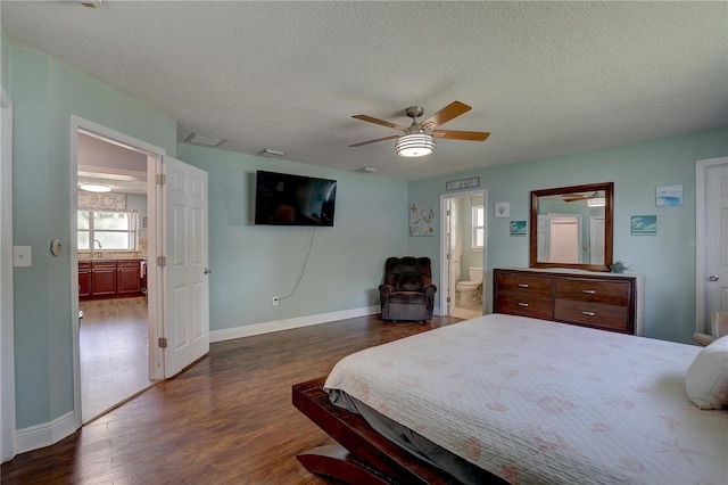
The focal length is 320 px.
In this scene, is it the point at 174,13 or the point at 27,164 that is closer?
the point at 174,13

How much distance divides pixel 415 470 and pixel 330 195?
3.89 meters

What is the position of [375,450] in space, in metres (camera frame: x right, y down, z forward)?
(0.05, 0.87, 1.36)

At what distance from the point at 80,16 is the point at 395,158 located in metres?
3.27

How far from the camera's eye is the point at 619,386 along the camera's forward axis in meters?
1.36

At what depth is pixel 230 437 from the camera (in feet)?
6.70

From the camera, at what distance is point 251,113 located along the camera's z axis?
2.81 metres

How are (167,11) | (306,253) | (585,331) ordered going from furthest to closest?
(306,253) > (585,331) > (167,11)

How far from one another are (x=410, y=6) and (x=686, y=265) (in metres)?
3.72

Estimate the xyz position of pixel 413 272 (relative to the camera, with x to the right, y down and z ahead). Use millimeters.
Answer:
(854, 520, 5582)

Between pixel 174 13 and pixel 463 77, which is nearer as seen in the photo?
pixel 174 13

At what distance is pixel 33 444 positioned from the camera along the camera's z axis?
189 cm

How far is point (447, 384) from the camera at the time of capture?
1.40 meters

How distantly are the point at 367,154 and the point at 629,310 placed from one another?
128 inches

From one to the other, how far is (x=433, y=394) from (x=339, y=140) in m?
2.89

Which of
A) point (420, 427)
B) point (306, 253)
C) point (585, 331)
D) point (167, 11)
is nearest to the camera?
point (420, 427)

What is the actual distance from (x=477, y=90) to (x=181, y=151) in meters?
3.22

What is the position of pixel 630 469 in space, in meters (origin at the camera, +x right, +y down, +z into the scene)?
(0.73, 0.62, 0.88)

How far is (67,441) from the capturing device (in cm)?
198

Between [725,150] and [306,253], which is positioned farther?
[306,253]

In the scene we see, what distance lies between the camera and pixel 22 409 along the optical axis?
187 cm

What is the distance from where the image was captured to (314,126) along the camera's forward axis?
3.14 metres

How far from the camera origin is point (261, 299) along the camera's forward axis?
435 centimetres
